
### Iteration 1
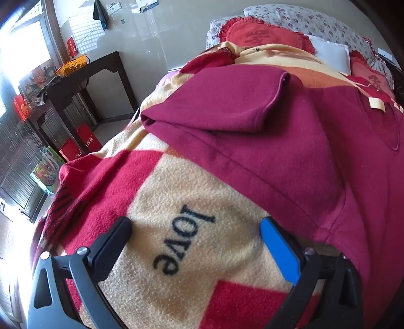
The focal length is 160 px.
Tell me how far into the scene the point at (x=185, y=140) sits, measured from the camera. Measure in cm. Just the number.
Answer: 12.9

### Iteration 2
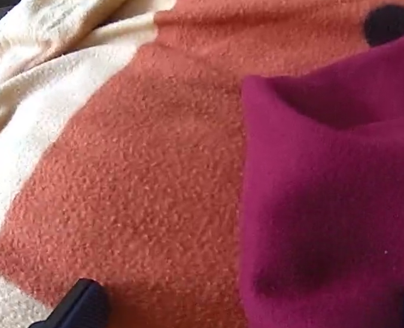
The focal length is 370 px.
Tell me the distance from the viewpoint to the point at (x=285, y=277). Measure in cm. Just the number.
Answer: 9.6
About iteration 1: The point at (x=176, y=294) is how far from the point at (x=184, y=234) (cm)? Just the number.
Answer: 4.1
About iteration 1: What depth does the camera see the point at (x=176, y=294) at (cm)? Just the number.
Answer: 7.5
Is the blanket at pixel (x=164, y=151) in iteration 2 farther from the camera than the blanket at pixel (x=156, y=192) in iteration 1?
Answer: yes
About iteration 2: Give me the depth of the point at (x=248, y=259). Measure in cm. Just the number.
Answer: 10.2
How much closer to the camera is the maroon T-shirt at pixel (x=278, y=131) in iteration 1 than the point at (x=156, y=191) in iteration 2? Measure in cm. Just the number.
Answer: 3.6
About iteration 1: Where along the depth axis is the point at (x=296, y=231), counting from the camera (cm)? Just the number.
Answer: 7.9
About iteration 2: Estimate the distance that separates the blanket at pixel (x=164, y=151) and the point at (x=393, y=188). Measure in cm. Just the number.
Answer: 8.2
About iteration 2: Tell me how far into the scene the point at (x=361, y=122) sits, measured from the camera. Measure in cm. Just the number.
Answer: 12.5
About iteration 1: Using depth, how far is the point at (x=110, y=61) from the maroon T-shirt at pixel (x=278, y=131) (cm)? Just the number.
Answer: 162.5
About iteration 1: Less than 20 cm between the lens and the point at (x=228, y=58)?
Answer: no
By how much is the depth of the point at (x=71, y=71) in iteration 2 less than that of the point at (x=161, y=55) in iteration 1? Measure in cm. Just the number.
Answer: 86.6
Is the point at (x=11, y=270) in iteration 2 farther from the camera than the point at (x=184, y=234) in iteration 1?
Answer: yes
